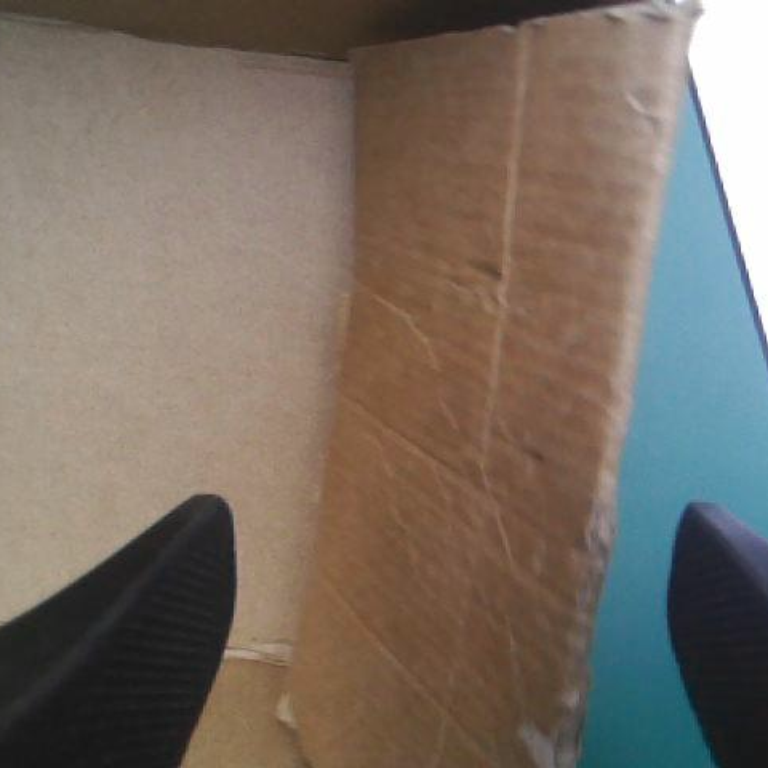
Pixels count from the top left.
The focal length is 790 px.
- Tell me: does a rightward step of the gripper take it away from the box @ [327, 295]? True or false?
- true
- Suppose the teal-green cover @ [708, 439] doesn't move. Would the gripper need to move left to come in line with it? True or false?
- false
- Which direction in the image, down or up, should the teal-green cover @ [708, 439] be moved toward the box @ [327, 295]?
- up
